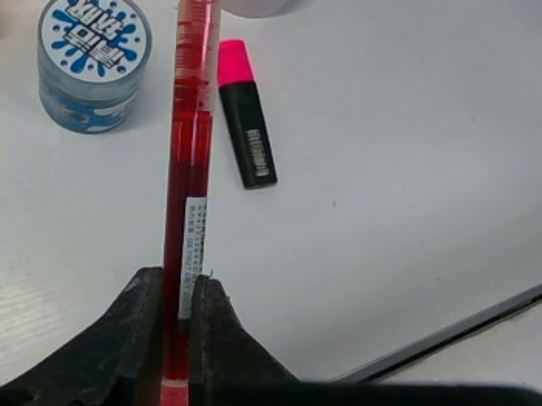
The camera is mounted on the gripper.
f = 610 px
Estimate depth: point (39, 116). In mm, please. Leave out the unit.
378
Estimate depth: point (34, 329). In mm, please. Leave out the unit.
343
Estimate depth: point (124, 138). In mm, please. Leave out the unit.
394
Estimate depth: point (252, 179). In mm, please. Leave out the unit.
406
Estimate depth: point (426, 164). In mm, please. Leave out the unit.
471
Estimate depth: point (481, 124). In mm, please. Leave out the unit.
499
